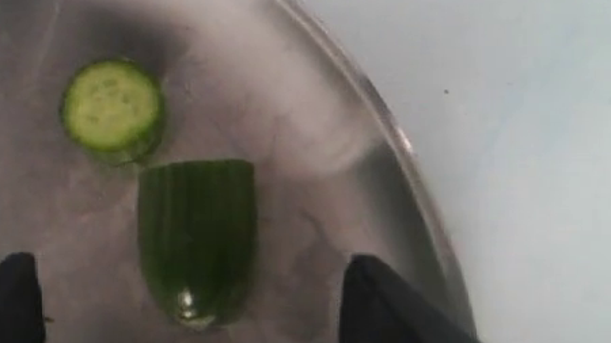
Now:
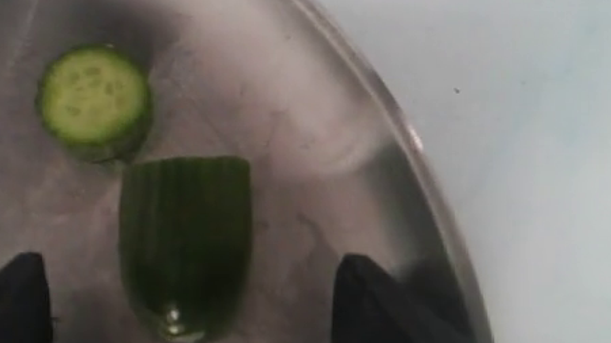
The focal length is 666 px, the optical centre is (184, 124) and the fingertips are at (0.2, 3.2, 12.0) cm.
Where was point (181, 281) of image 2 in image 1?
[193, 272]
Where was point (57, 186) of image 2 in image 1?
[82, 188]
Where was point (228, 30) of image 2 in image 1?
[233, 42]
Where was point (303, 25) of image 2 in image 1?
[301, 36]
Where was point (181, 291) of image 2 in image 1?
[193, 280]
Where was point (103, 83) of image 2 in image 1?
[120, 93]
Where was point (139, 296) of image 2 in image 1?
[157, 285]
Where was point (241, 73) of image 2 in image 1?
[245, 82]
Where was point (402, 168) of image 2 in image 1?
[392, 167]
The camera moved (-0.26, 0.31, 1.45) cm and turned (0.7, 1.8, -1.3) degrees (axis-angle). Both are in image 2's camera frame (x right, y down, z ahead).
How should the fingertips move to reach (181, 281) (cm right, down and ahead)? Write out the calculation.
In image 1: (193, 272)
Lens distortion: small
With the camera's turn undone = (193, 272) rotated by (-0.7, -1.8, 1.3) degrees = (169, 281)
Shift in x = 169 - 181 = -12 px
Pixels from centre = 169 - 184 = -15 px
Depth = (focal length · move right - pixels from centre · move ahead) / shift = (666 · (-0.26) - (-15) · 1.45) / (-12) = (-173.16 - (-21.75)) / (-12) = -151.41 / (-12) = 12.6 cm
Right of the camera = (x - centre x) · depth / focal length = (181 - 184) · 12.6 / 666 = -0.1 cm
Down from the camera = (y - centre y) · depth / focal length = (281 - 124) · 12.6 / 666 = 3.0 cm
Offset = (right, down, depth) - fingertips = (-0.1, 3.0, 12.6) - (0.2, 3.2, 12.0) = (-0.3, -0.2, 0.6) cm
If I closed now, would that point be between the fingertips? maybe
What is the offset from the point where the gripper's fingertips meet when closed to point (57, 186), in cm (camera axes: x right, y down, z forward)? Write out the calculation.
In image 1: (82, 188)
Lens distortion: small
With the camera's turn undone = (82, 188) rotated by (-0.7, -1.8, 1.3) degrees = (59, 194)
Shift in y = 194 - 186 = 8 px, too small to triangulate
Depth by eye ≈ 14.0 cm
Right of the camera = (x - centre x) · depth / focal length = (57 - 184) · 14.0 / 666 = -2.7 cm
Down from the camera = (y - centre y) · depth / focal length = (186 - 124) · 14.0 / 666 = 1.3 cm
Offset = (right, down, depth) - fingertips = (-2.7, 1.3, 14.0) - (0.2, 3.2, 12.0) = (-2.9, -1.9, 2.0) cm
If I closed now, would that point be between the fingertips? no
